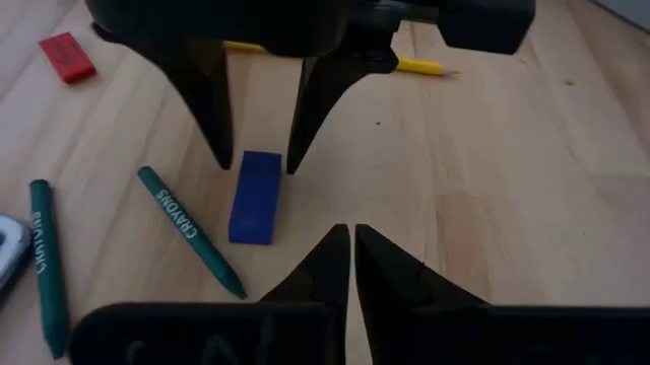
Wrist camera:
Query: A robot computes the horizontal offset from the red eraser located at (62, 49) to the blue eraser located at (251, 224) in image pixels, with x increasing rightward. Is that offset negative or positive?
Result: positive
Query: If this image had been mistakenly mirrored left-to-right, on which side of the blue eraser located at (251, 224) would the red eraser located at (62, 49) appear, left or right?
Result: right
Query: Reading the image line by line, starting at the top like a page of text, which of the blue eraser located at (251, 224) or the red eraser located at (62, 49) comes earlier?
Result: the red eraser
